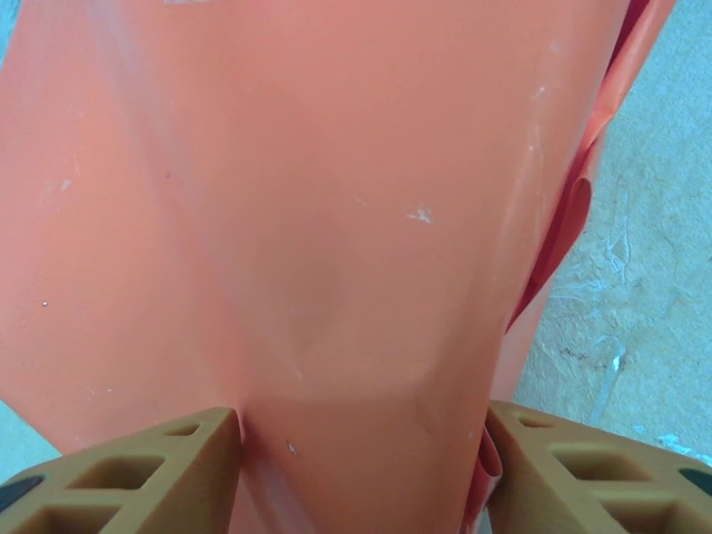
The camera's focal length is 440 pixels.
Prompt: Depth-wise, which is further back, the spot at pixel <549, 185> or the spot at pixel <59, 131>? Answer in a sentence.
Response: Seen from the camera, of the spot at pixel <549, 185> and the spot at pixel <59, 131> the further one is the spot at pixel <59, 131>.

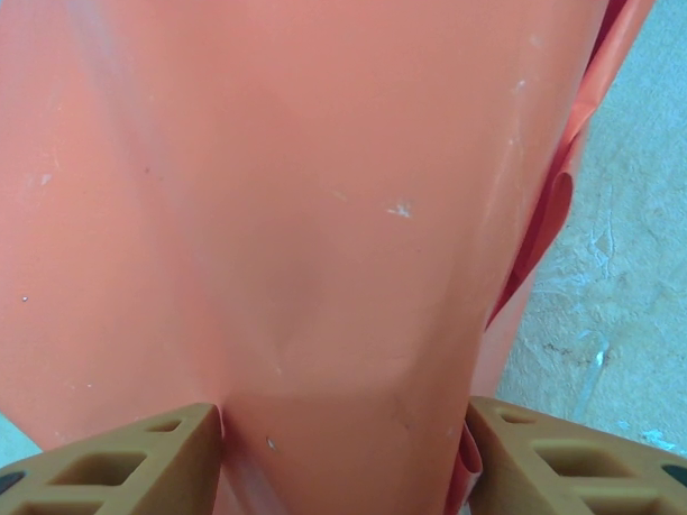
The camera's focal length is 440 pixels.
Prompt: Depth-wise, which is further back, the spot at pixel <536, 313> or the spot at pixel <340, 476>? Answer in a sentence.
Response: Seen from the camera, of the spot at pixel <536, 313> and the spot at pixel <340, 476> the further one is the spot at pixel <536, 313>.

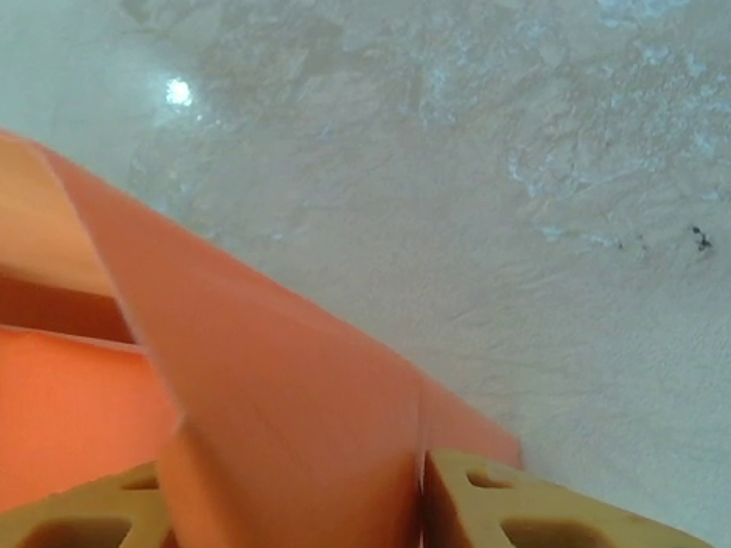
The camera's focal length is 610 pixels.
Prompt: Depth-wise, which is further back, the spot at pixel <333, 234> or the spot at pixel <213, 35>? Answer in a sentence.
Response: Seen from the camera, of the spot at pixel <333, 234> and the spot at pixel <213, 35> the further one is the spot at pixel <213, 35>.

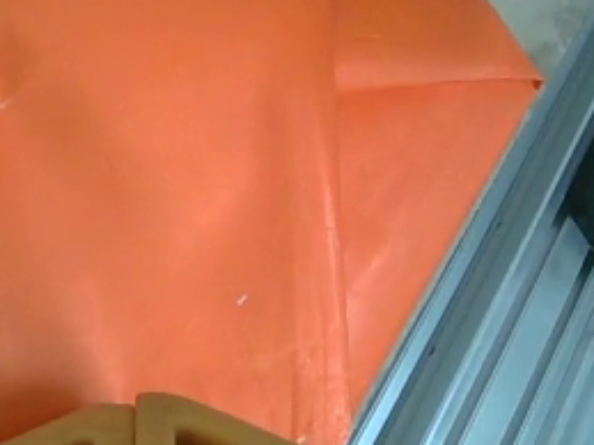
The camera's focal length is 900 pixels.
Prompt: Depth-wise, which is further back, the spot at pixel <308, 79> or the spot at pixel <581, 439>? Answer in a sentence.
Response: Seen from the camera, of the spot at pixel <308, 79> and the spot at pixel <581, 439> the further one is the spot at pixel <581, 439>.

